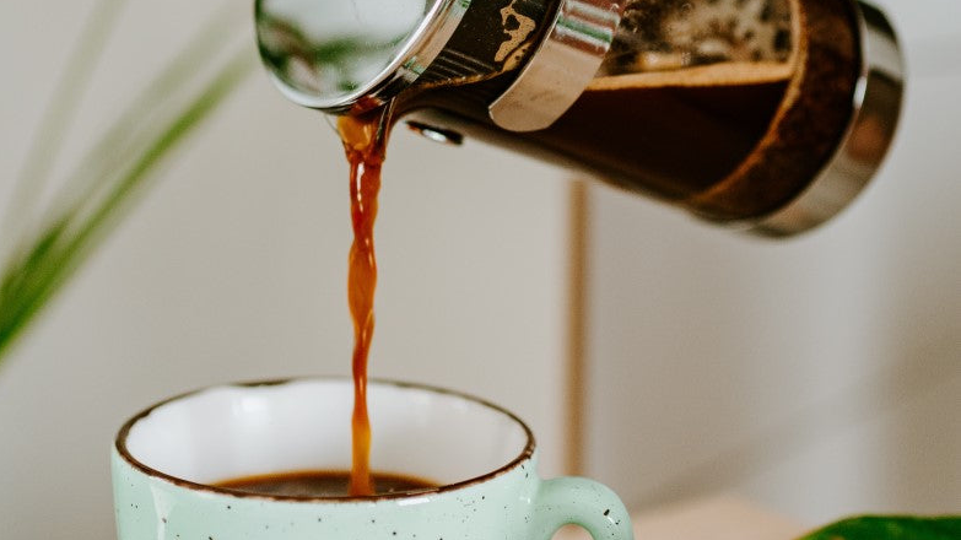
What depth does the camera see the brown rim of mug at? No need to be exact. Somewhere near 0.43 metres.
What depth does the camera see point (644, 122) at? No need to be exact. Somewhere near 0.52 metres.
What depth does the camera see point (675, 23) at? No need to be exact. Somewhere near 0.51 metres.
What depth does the camera see point (711, 172) at? No need to be exact. Somewhere near 0.54 metres.
What depth does the camera see point (614, 119) at? No need to be exact. Somewhere near 0.51 metres.
